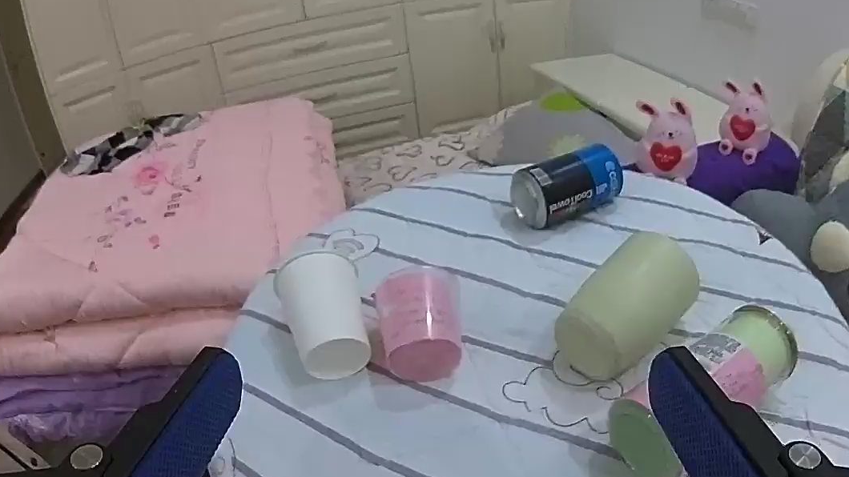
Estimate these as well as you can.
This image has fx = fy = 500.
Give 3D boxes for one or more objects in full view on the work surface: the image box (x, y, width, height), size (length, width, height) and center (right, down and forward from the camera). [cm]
light green cup: [554, 231, 146, 149]; [10.6, 5.8, 6.8]; [14.9, 5.8, 33.6] cm
pink plastic cup: [374, 267, 88, 114]; [6.3, 6.1, 5.4]; [-0.1, 6.8, 36.5] cm
white paper cup: [275, 251, 96, 128]; [7.6, 6.2, 6.3]; [-7.7, 6.5, 37.6] cm

